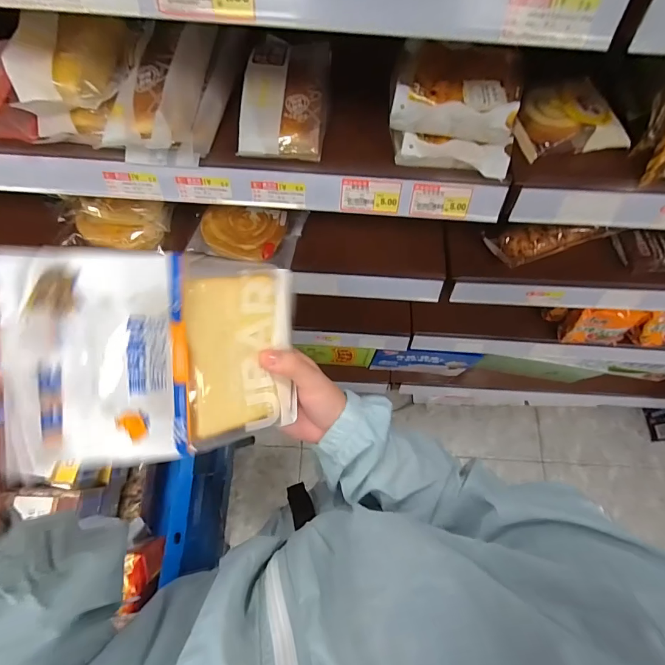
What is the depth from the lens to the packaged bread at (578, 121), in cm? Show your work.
Edges: (513, 135), (618, 118)
True span across the view: about 12.6 cm
Span in the image = sqrt((618 - 513)^2 + (135 - 118)^2) = 106 px
Focal length: about 380 px
Distance from the camera = focal length * true span / span in the image = 380 * 12.6 / 106 = 45.2 cm
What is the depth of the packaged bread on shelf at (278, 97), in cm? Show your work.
Edges: (274, 35), (274, 158)
True span across the view: about 13.9 cm
Span in the image = 158 - 35 = 123 px
Distance from the camera = focal length * true span / span in the image = 380 * 13.9 / 123 = 42.9 cm
